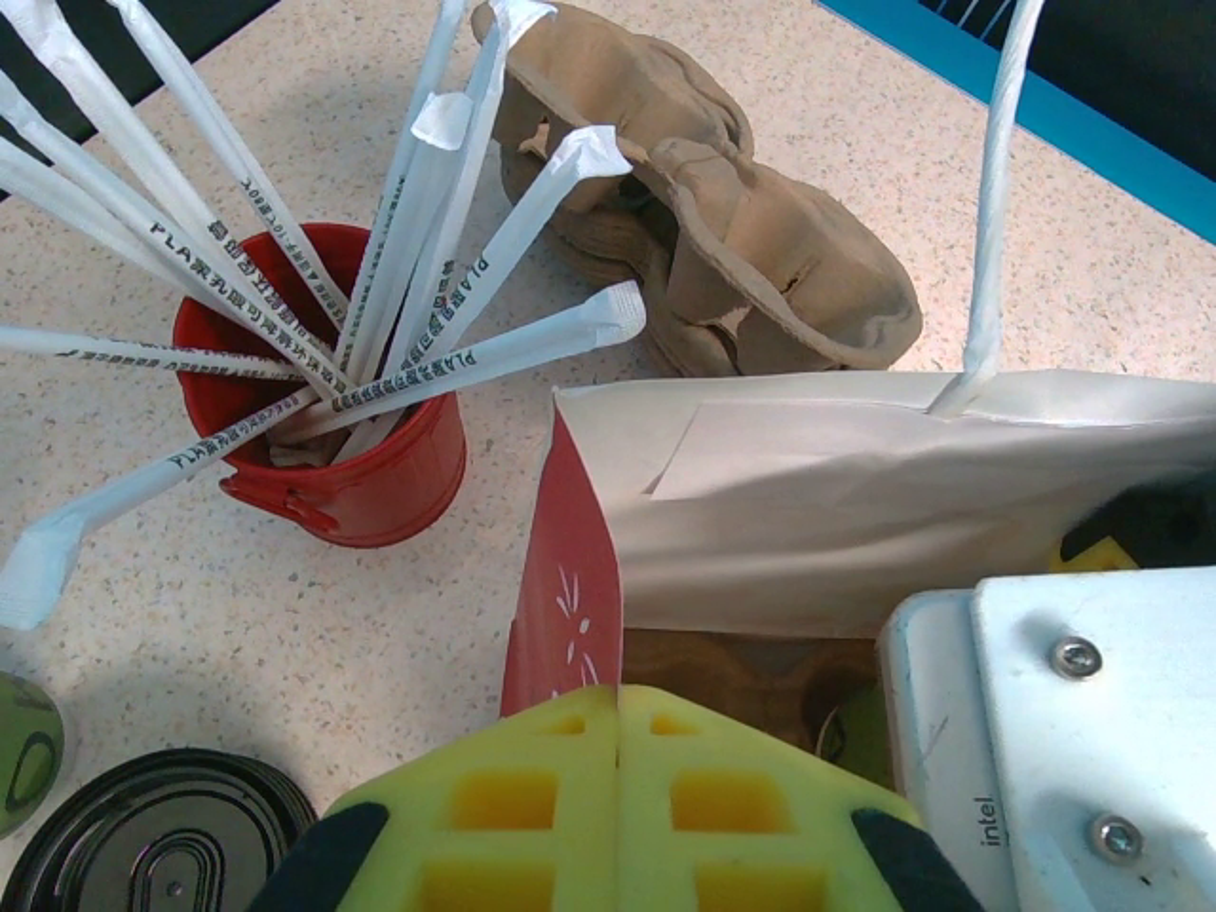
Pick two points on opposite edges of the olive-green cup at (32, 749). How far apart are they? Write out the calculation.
True size ≈ 4.7 cm
Opposite edges: (32, 684), (32, 814)
Size in the image = 814 - 684 = 130 px
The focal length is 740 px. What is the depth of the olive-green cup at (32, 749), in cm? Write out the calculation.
Distance from the camera = focal length × true size / size in the image = 740 × 4.7 / 130 = 26.8 cm
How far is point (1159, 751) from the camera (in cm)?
8.4
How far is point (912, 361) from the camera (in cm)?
41.7
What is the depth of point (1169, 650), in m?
0.087
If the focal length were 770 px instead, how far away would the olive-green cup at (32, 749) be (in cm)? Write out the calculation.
Distance from the camera = focal length × true size / size in the image = 770 × 4.7 / 130 = 27.8 cm
